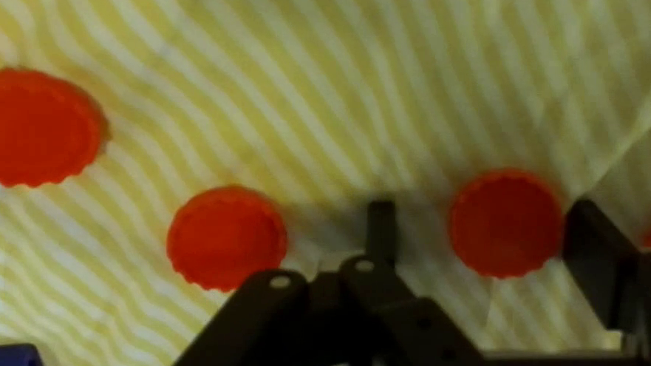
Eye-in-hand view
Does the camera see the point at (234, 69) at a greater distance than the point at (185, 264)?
Nope
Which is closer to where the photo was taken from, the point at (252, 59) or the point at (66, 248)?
The point at (252, 59)
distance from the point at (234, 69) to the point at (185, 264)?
5.8 centimetres
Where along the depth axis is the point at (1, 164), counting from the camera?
13.7 centimetres
